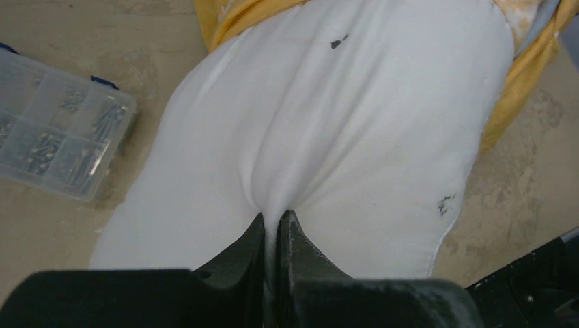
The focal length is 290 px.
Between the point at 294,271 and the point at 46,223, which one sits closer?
the point at 294,271

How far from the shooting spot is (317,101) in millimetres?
162

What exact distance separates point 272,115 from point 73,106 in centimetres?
29.6

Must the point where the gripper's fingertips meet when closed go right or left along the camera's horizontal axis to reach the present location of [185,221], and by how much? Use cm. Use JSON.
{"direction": "left", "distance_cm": 5.3}

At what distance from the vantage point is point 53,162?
0.322 metres

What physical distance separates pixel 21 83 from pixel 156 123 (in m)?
0.143

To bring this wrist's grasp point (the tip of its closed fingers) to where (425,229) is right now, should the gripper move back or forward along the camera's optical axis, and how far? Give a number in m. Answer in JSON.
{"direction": "forward", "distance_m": 0.028}

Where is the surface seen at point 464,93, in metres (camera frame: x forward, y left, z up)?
(0.189, -0.111, 0.048)

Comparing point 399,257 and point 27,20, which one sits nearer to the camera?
point 399,257

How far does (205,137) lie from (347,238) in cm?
10.2

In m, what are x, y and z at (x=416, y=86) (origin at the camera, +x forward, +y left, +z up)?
(0.177, -0.074, 0.048)

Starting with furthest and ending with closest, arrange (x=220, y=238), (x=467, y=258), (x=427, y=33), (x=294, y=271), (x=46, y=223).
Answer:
(x=467, y=258) > (x=46, y=223) > (x=427, y=33) > (x=220, y=238) > (x=294, y=271)

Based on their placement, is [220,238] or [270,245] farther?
[220,238]

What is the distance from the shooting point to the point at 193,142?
17.8 centimetres

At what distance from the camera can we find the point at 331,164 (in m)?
0.161

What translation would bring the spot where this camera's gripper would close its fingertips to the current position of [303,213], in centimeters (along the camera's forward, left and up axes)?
(0.8, -1.3, -0.1)

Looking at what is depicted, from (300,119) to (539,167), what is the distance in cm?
52.9

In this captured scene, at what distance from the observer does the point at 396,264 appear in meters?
0.168

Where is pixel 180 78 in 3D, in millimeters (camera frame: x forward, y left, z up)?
(402, 157, 121)

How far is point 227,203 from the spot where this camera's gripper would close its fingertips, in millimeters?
33

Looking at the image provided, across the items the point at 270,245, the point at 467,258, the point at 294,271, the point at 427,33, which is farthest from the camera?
the point at 467,258

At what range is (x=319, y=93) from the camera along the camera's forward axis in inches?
6.44

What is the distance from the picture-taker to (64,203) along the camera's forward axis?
35.0cm

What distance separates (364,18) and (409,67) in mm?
40

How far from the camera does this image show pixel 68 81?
337 mm

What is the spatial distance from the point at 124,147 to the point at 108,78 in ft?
0.319

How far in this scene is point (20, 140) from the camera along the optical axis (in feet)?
1.048
